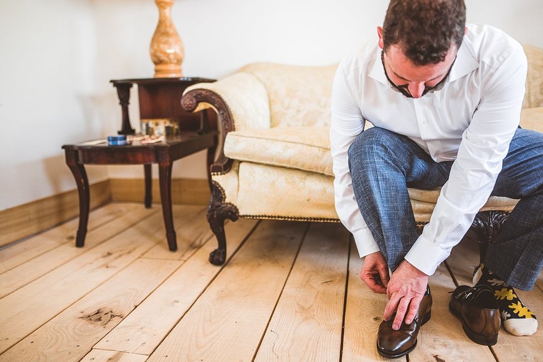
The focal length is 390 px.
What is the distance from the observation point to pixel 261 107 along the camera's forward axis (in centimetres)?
176

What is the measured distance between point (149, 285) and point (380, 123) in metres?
0.92

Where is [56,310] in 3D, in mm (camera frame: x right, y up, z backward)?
(-644, -389, -1180)

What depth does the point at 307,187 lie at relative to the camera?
1.35m

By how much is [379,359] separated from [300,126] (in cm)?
104

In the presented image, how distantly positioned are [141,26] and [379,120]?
5.70ft

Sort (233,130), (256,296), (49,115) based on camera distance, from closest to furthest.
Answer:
(256,296) < (233,130) < (49,115)

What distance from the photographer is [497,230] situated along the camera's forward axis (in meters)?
1.20

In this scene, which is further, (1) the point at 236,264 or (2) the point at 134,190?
(2) the point at 134,190

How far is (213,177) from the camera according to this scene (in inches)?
56.7

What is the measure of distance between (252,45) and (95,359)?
1699mm

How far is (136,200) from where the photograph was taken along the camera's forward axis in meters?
2.42

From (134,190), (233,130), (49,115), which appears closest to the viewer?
(233,130)

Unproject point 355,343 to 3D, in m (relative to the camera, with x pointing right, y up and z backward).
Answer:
(0.21, -0.41, -0.98)

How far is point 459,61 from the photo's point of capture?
88cm

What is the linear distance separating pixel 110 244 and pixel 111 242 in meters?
0.02

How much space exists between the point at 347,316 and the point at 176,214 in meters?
1.30

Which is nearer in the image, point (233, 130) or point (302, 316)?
point (302, 316)

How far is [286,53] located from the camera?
6.90ft

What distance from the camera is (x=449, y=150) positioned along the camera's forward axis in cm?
104

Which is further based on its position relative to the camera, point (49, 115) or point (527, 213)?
point (49, 115)

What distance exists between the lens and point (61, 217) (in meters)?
2.03

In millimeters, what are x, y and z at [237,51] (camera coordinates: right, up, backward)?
(-188, 719, -2157)
